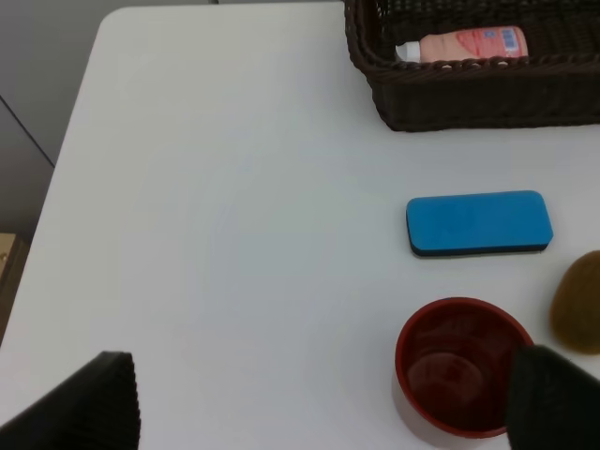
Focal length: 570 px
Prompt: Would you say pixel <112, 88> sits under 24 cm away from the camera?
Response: No

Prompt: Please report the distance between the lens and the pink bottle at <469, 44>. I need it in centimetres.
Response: 51.8

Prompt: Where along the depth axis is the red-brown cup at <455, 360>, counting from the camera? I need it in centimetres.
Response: 41.6

